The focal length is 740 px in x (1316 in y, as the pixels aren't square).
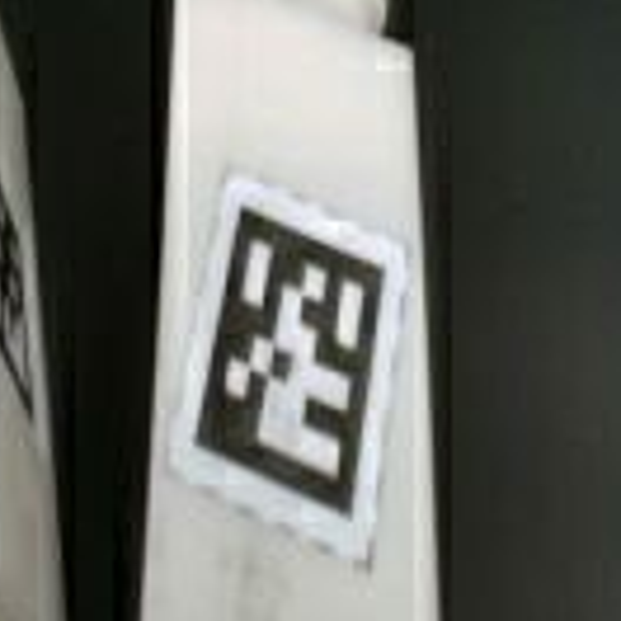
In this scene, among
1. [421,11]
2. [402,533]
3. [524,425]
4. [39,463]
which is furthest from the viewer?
[421,11]

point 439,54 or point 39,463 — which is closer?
point 39,463

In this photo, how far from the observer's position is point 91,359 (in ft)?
0.422

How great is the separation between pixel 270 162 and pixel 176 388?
2.2 centimetres

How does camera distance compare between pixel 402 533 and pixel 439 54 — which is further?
pixel 439 54

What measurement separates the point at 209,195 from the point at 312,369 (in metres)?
0.020

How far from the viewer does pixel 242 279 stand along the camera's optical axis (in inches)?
3.72

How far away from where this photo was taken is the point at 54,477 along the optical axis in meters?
0.123

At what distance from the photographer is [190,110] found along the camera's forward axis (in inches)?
3.99

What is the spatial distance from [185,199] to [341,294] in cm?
2.2

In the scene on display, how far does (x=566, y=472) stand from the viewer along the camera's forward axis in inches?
5.01

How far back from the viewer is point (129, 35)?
147 millimetres

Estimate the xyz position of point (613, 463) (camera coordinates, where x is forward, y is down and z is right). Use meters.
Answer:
(0.128, 0.015, 0.052)

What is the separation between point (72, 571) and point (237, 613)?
0.046 m

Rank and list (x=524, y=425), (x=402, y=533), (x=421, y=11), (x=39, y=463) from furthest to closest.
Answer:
1. (x=421, y=11)
2. (x=524, y=425)
3. (x=39, y=463)
4. (x=402, y=533)

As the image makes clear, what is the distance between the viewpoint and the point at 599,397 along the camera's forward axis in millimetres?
131

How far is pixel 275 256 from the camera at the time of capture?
96mm

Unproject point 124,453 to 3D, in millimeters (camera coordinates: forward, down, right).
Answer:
(124, 14, -31)

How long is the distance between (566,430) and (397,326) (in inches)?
1.98

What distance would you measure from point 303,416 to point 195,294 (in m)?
0.017

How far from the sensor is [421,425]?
90mm

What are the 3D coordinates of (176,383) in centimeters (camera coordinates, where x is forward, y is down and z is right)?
(9.0, 0.5, -1.6)

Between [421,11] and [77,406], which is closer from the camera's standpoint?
[77,406]
